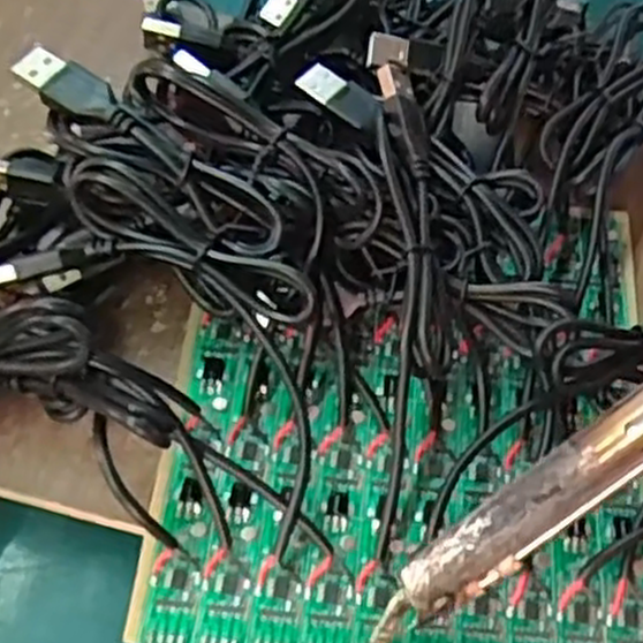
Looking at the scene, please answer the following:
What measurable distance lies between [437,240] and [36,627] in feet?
0.537

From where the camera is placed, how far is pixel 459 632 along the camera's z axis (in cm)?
24.3

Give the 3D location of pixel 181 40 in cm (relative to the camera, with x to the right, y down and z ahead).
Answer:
(-4.7, -9.4, 30.7)

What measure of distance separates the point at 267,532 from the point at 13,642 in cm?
8.3

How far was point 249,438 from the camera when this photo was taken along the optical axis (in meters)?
0.269

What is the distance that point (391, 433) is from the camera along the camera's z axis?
26.7cm

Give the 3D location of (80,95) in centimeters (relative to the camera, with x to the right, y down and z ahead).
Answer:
(-6.9, -6.5, 26.6)

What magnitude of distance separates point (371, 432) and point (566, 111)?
0.419 ft

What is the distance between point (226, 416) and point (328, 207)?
0.068 m

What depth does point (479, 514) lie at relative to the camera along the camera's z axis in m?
0.214

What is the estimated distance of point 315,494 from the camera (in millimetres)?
261

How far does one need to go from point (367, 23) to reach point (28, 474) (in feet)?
0.597

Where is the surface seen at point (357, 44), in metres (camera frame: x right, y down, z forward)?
(0.013, -0.098, 0.321)

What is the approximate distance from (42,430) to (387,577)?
0.107 meters

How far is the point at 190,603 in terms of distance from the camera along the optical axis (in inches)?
9.63

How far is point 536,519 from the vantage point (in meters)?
0.208

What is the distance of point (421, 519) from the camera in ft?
0.850

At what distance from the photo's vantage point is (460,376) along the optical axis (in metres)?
0.279
